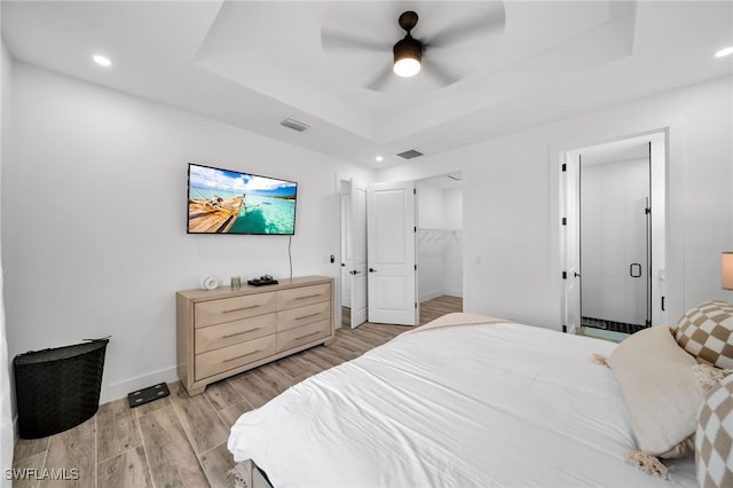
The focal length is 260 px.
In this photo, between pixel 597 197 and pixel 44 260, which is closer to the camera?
pixel 44 260

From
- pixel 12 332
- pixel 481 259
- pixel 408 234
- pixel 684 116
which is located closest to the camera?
pixel 12 332

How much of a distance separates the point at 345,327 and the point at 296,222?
5.68 feet

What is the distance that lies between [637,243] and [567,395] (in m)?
4.15

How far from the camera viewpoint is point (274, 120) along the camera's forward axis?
2777 millimetres

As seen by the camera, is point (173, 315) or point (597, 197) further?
point (597, 197)

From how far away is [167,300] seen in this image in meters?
2.47

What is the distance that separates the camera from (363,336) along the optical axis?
3.63m

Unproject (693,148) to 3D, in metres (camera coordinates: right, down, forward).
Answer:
(2.65, -0.77, 2.14)

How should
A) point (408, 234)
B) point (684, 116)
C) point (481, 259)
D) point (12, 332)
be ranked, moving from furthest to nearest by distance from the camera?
point (408, 234), point (481, 259), point (684, 116), point (12, 332)

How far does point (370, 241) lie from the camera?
13.8ft

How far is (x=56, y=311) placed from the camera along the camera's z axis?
6.57 ft

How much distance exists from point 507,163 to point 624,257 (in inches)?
103

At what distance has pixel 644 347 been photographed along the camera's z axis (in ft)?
3.97

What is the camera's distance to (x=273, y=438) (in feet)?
3.08

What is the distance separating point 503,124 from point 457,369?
2635mm

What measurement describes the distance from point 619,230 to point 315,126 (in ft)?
15.3

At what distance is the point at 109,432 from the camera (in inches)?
71.5

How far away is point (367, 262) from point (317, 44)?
114 inches

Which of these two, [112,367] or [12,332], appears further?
[112,367]

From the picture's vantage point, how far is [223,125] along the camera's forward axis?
2830 millimetres

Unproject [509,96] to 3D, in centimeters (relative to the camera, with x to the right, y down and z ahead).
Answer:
(127, -131, 236)

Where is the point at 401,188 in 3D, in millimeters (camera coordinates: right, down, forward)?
(533, -848, 4043)
